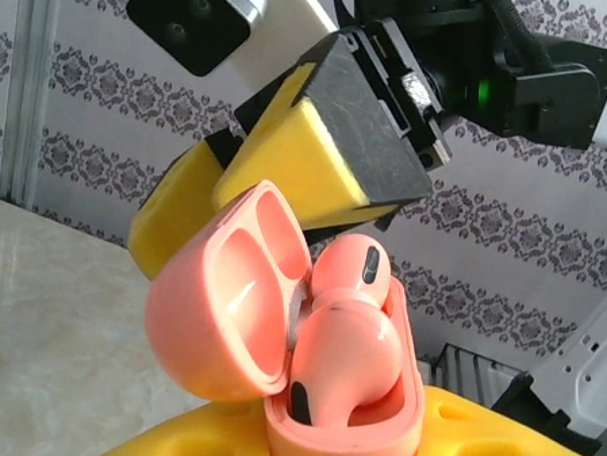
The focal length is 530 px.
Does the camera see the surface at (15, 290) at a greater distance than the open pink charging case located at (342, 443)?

Yes

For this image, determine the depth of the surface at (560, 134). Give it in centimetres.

27.4 centimetres

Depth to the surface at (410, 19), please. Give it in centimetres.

24.7 centimetres

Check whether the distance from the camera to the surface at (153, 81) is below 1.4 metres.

Yes

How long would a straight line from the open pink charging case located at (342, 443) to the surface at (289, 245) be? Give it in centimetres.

4.2 centimetres

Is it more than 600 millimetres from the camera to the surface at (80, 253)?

Yes

